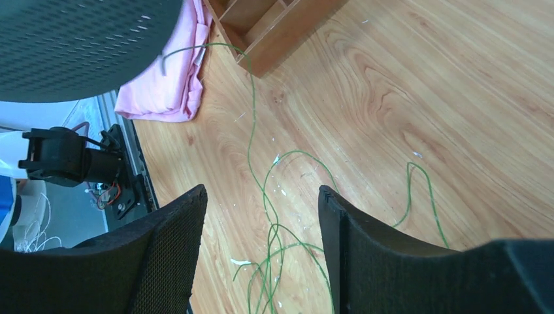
How far apart sideways are the gripper tips and the bare wooden divider tray @ 243,16, and in what direction? Reply in plain English.
Close to 0.040 m left.

By how much should the gripper move forward to bring its tips level with the bare wooden divider tray @ 243,16? Reply in plain English.
Roughly 0.329 m.

